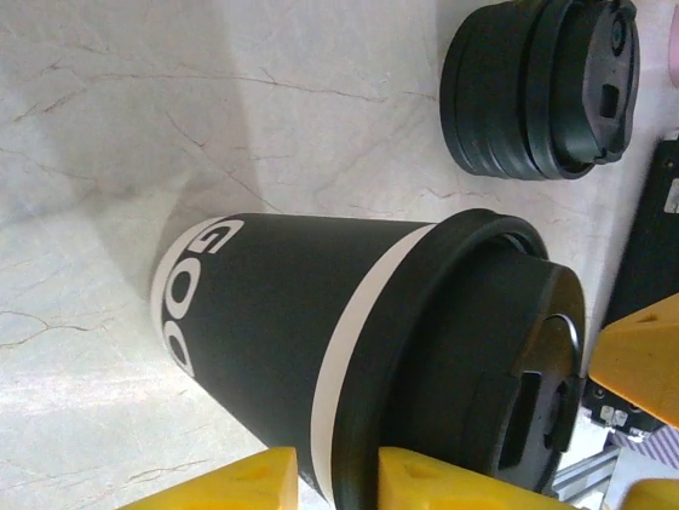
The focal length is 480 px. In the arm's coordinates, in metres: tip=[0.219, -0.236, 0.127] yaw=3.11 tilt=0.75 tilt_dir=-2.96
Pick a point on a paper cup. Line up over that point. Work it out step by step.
Paper cup: at (278, 315)
Where the gripper would land: (336, 472)
Offset right in the picture ≈ 0.008 m, ignoring height (the point only appears left of the landing spot because of the viewpoint)
Offset up in the picture ≈ 0.023 m
Picture right, in the arm's axes = (cos(yaw), sin(yaw)) = (cos(3.11), sin(3.11)) = (-1.000, 0.032)
Picture up, in the arm's axes = (-sin(yaw), cos(yaw)) = (-0.032, -1.000)
Move = offset right × picture right + offset up × picture up = 0.008 × (-1.000, 0.032) + 0.023 × (-0.032, -1.000) = (-0.009, -0.023) m
Goal = tip + move = (0.219, -0.236) + (-0.009, -0.023) = (0.210, -0.259) m
Length of the move = √((-0.009)² + (-0.023)²) = 0.025 m
Lined up to begin with (within 0.02 m)? 0.025 ≥ 0.02, so no
